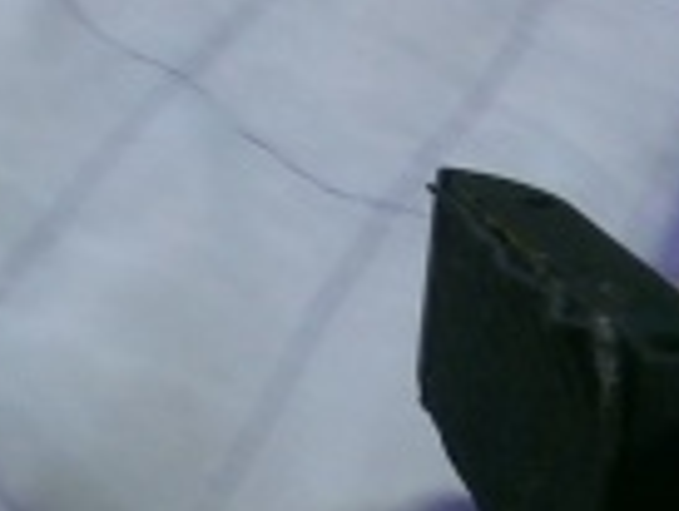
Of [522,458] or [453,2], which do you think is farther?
[453,2]

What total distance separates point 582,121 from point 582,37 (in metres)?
0.026

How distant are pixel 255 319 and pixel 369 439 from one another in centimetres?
2.6

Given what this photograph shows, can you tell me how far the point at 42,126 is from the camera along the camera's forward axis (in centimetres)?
18.8

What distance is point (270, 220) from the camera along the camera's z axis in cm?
19.3

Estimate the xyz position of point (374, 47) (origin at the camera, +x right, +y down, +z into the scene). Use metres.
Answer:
(0.006, -0.043, 0.227)

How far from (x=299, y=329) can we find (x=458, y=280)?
0.271ft

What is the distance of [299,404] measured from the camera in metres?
0.174

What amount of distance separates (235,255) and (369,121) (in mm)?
45

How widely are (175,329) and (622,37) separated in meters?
0.132

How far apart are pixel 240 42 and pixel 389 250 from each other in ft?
0.178

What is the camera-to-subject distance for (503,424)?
3.67 inches

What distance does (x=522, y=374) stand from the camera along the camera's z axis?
0.090 m

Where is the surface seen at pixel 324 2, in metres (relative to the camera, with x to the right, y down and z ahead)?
(-0.004, -0.054, 0.231)

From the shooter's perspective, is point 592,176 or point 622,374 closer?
point 622,374

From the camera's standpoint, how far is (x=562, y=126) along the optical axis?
230 mm

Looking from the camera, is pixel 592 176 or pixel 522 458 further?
pixel 592 176

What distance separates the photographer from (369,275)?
0.193 metres

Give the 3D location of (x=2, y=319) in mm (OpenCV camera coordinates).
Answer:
(-53, 10, 164)

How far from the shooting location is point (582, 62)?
0.243m

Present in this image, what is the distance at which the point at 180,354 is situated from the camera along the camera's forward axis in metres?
0.172
